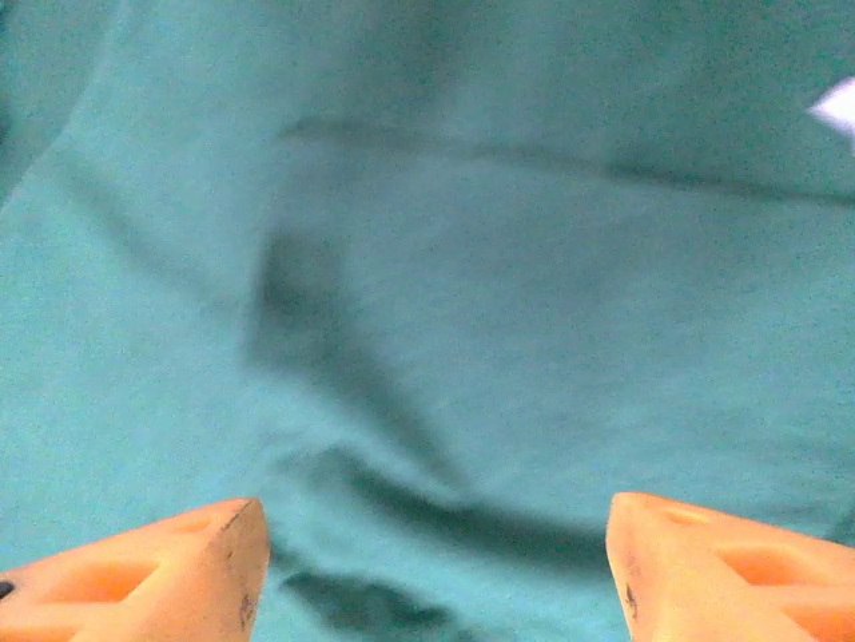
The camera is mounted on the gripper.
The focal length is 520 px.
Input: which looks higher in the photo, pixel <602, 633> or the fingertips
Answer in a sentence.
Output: In the photo, the fingertips appear higher than pixel <602, 633>.
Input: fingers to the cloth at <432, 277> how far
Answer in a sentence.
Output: The gap between the jaw tips and the cloth at <432, 277> is about 88 mm.
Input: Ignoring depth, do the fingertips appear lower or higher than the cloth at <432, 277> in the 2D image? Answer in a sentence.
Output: In the 2D image, the fingertips appear lower than the cloth at <432, 277>.
